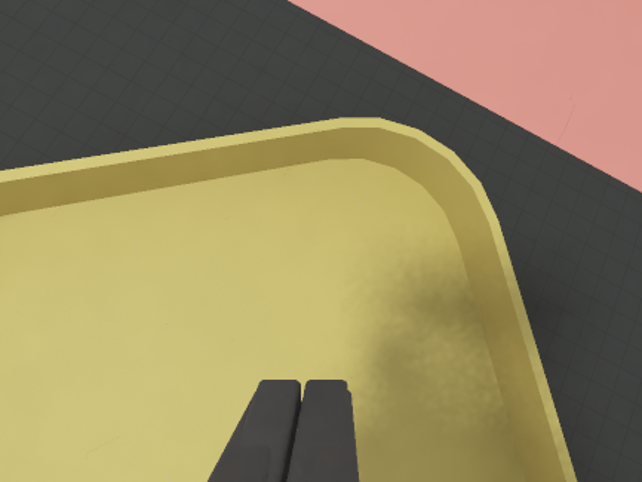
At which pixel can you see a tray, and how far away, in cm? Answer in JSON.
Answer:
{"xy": [166, 325], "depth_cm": 21.8}

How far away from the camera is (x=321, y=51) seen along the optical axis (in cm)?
25.3

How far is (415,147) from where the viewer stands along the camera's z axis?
21.4 cm

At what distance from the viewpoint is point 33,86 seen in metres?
0.23

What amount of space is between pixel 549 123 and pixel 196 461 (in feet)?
0.71

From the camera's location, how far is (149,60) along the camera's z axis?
242mm

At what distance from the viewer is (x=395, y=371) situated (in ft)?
0.73

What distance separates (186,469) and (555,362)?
0.515ft

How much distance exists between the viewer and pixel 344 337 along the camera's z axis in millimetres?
224

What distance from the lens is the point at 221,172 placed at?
226 mm

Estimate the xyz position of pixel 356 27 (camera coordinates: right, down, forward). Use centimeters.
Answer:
(1.7, -10.3, 25.7)

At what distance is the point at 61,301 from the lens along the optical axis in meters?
0.22

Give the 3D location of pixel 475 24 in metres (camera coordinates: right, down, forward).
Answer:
(0.078, -0.109, 0.265)
